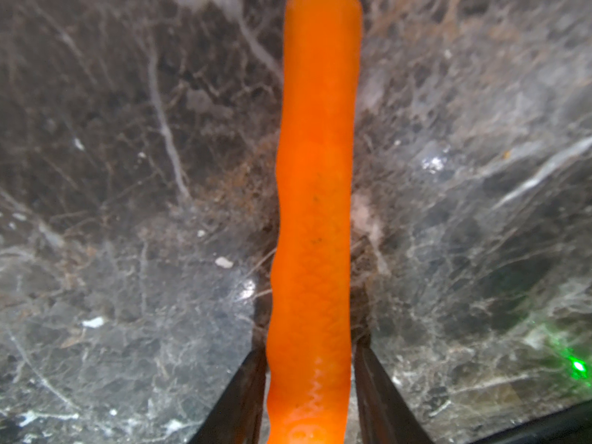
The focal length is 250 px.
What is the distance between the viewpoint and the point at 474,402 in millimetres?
100

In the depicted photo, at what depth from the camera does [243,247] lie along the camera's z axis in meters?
0.080

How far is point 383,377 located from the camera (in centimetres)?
7.5

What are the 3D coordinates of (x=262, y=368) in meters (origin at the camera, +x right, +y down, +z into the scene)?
(-0.012, 0.049, 0.091)

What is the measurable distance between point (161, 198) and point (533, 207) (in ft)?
0.356

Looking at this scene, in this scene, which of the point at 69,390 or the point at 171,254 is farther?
the point at 69,390

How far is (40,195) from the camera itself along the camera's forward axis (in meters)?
0.078

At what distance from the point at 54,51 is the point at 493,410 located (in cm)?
18.6

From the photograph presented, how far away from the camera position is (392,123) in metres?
0.063

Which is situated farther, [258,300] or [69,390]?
[69,390]

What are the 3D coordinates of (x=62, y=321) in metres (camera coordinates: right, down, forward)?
(-0.086, 0.034, 0.097)

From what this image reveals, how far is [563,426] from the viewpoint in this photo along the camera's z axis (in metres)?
0.099

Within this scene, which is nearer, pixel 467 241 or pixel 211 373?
pixel 467 241

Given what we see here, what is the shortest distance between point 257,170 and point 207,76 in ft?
0.079

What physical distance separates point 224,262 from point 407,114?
0.067 m

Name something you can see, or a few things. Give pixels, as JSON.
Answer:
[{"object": "orange-handled sickle", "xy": [313, 192]}]

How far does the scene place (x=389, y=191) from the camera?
0.069m

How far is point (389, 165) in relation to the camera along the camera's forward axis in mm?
67
